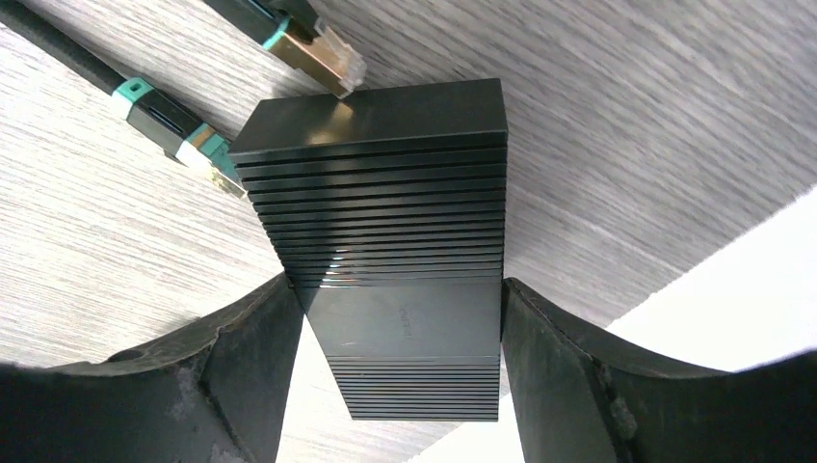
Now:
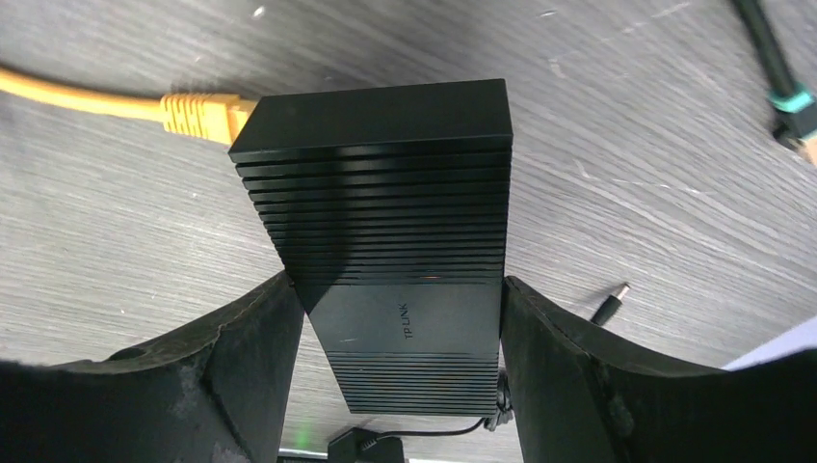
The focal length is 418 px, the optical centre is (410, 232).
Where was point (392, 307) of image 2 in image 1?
moved
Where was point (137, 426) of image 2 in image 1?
on the gripper
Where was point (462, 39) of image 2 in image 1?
out of view
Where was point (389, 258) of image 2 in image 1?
moved
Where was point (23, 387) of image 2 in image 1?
on the gripper
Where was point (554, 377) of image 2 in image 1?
on the gripper
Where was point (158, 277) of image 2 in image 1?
out of view
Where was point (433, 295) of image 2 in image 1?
moved
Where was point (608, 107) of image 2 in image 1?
out of view
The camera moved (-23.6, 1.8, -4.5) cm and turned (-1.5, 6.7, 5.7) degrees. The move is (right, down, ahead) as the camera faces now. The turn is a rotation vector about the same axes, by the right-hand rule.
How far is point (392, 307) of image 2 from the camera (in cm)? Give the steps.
Same point in image 1: it moved, so can't triangulate
Estimated depth ~ 13.6 cm
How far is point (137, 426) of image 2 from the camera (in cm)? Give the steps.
Same point in image 1: it moves with the camera, so can't triangulate
Estimated depth ~ 5.9 cm
